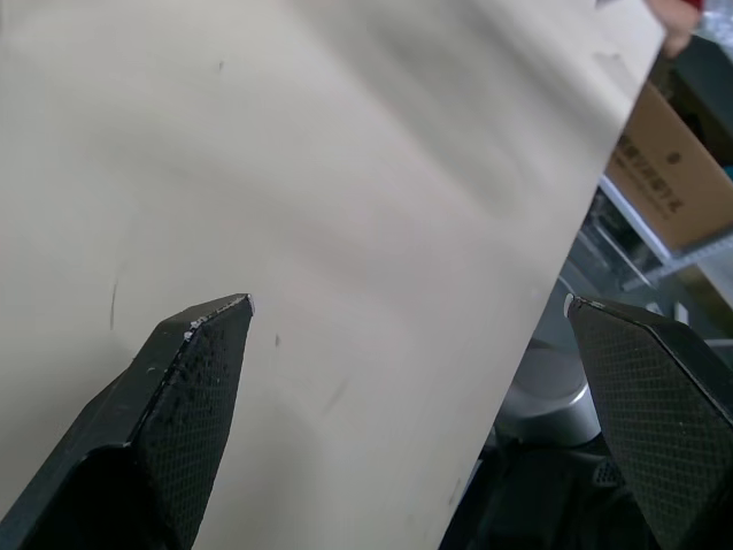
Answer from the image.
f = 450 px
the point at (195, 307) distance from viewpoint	85 millimeters
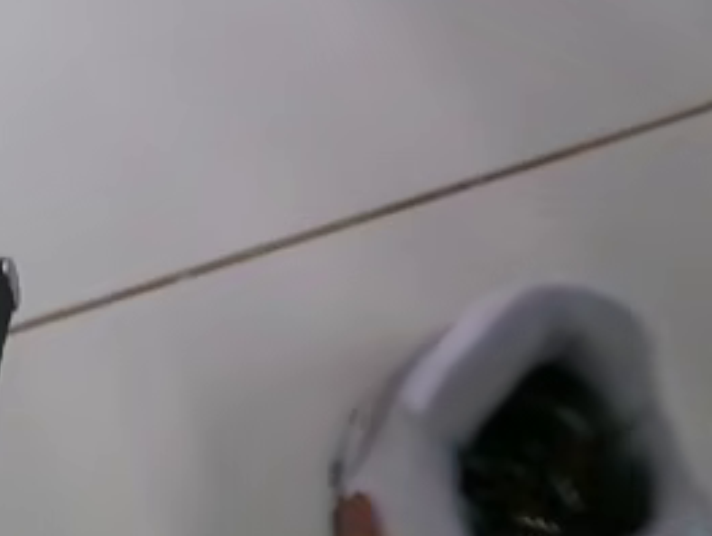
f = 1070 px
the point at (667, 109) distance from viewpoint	259 millimeters
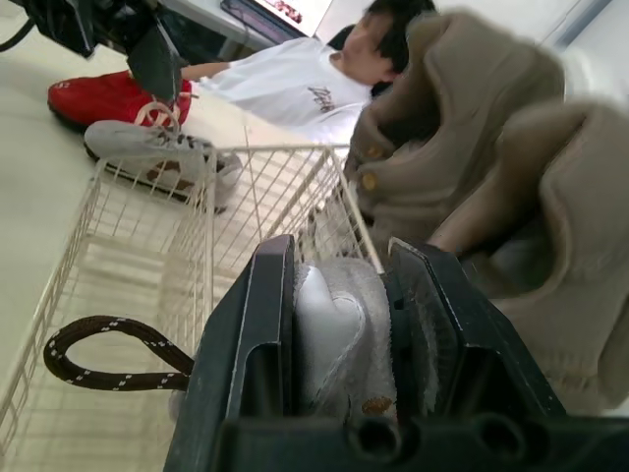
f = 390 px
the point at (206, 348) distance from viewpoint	61 millimeters
